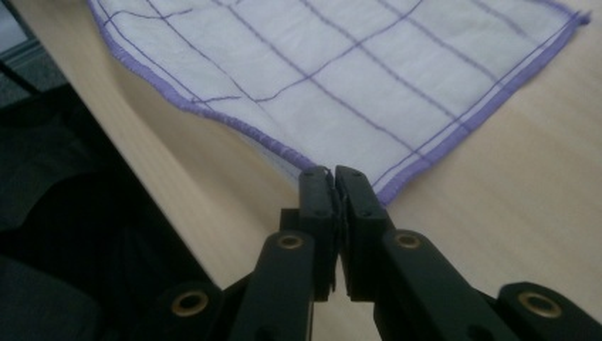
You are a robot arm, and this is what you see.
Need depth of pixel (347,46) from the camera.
In this image, the depth of pixel (347,46) is roughly 20.4 centimeters.
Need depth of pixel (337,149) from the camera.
In this image, the depth of pixel (337,149) is roughly 17.2 centimeters.
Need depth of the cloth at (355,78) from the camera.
In this image, the depth of the cloth at (355,78) is roughly 19.3 centimeters.
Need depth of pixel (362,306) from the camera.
In this image, the depth of pixel (362,306) is roughly 13.8 centimeters.
